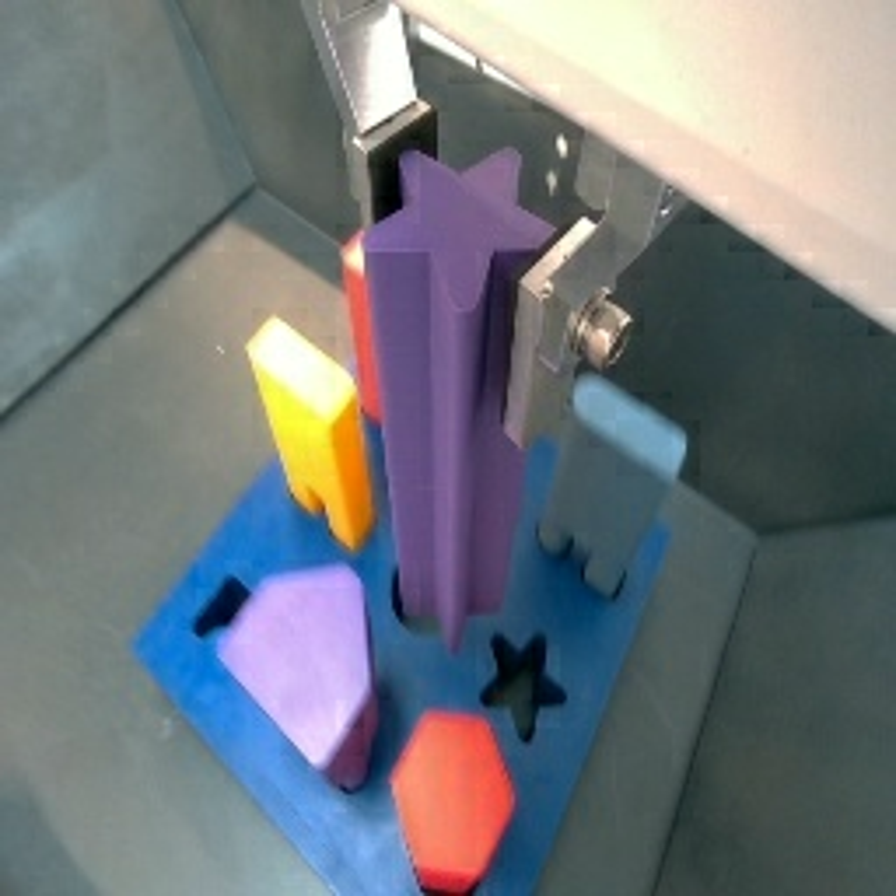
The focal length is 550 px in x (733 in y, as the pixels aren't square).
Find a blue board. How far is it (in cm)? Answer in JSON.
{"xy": [351, 841], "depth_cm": 26.4}
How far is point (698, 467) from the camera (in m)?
0.39
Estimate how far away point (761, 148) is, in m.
0.06
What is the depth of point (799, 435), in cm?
33.3
